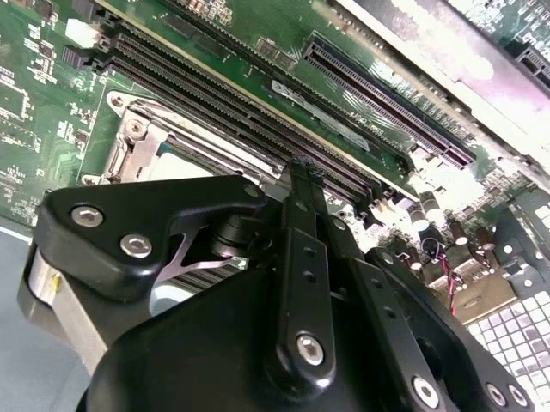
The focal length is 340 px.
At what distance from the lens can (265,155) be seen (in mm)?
166

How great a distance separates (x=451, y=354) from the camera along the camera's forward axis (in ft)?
0.281

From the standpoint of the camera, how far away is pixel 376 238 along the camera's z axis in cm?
19.9

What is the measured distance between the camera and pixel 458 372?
8.1cm

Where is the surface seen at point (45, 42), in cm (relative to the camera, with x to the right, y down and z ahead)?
(-9.5, -6.7, 14.0)

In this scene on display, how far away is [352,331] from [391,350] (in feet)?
0.041

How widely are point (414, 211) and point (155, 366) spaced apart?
0.161 m

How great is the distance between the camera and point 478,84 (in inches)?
2.77

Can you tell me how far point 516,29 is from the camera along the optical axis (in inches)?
4.83

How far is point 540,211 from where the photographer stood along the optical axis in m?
0.158

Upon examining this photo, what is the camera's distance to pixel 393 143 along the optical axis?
159mm

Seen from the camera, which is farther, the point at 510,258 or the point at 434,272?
the point at 434,272

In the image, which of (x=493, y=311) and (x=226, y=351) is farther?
(x=493, y=311)

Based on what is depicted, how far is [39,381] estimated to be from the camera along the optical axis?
17.2cm

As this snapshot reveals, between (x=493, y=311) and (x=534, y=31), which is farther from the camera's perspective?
(x=493, y=311)

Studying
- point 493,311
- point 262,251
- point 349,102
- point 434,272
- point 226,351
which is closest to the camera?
point 226,351

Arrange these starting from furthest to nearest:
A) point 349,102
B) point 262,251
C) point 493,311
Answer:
point 493,311 → point 349,102 → point 262,251

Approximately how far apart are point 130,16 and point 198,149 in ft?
0.225

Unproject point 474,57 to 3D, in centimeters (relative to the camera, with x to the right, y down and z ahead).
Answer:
(4.0, -2.9, 6.7)

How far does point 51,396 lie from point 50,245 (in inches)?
5.94

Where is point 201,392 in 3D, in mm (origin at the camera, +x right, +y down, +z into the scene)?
(-12, 30, 54)

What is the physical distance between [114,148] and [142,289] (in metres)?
0.115

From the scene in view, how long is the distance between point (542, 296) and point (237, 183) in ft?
0.513
